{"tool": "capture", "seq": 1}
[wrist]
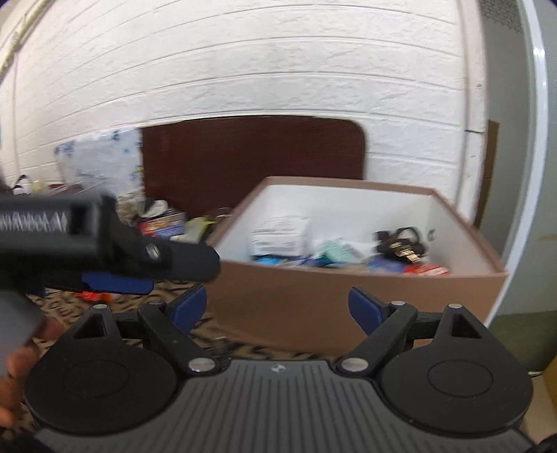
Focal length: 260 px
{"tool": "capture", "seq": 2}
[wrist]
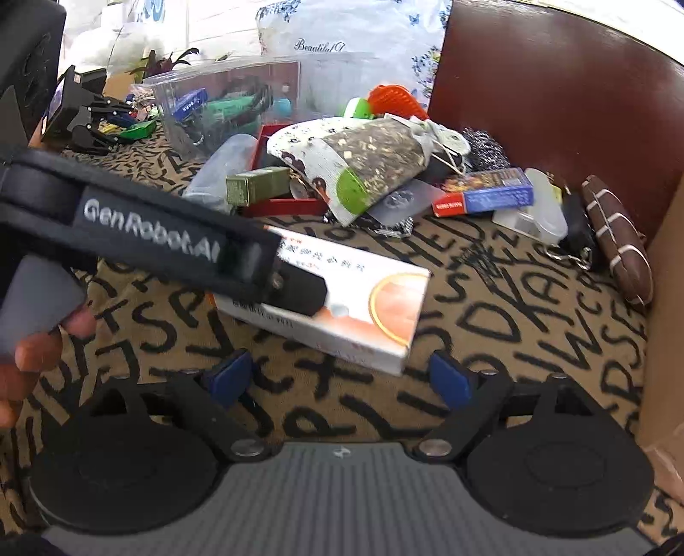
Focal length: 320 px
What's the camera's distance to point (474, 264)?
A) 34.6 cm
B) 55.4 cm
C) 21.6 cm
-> C
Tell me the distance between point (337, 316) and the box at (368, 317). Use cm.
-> 1.5 cm
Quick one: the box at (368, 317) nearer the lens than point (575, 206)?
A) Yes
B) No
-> A
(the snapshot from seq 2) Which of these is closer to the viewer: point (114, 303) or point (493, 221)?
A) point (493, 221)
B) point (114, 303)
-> B
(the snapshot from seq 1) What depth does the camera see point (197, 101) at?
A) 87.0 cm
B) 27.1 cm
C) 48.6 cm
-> C
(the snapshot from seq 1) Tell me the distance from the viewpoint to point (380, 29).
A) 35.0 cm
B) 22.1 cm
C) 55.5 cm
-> A
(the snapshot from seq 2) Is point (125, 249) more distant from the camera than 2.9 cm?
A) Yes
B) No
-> A
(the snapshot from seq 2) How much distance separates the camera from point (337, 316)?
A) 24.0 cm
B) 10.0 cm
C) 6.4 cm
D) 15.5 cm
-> D
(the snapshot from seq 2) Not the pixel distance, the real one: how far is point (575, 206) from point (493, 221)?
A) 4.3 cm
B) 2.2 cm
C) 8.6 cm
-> C
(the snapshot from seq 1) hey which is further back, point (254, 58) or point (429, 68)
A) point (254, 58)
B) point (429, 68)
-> A
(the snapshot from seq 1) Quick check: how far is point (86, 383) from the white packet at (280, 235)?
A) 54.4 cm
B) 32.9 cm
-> B
